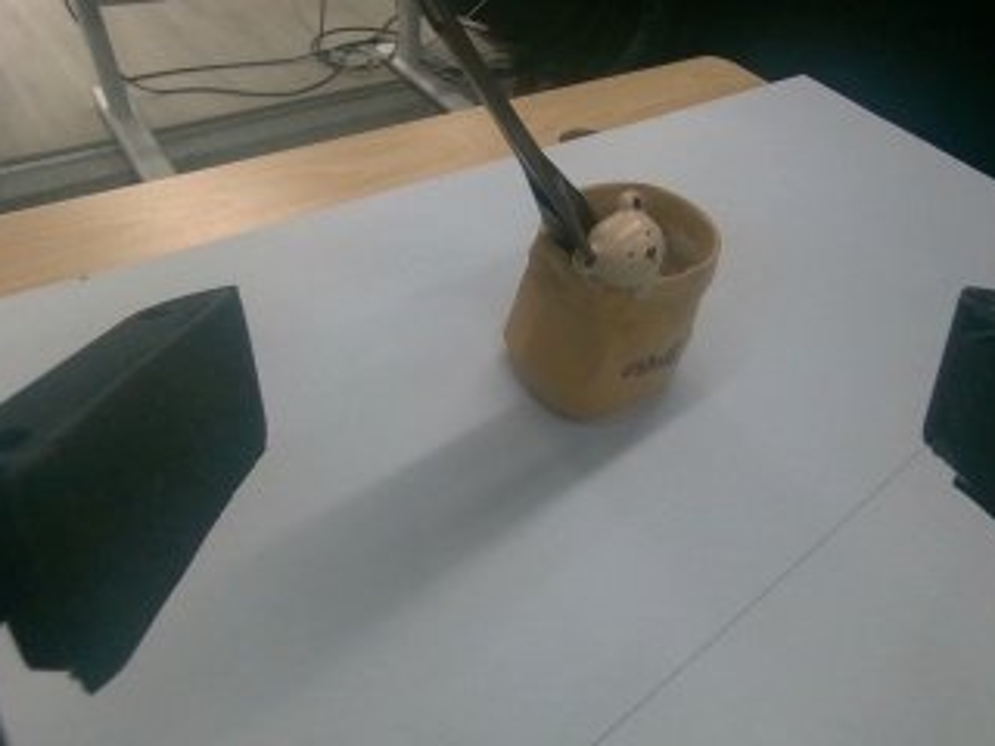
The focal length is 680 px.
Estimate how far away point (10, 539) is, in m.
0.054
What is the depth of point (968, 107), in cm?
109.0
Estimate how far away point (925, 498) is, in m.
0.303
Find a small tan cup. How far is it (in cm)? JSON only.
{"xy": [607, 318], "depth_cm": 25.9}
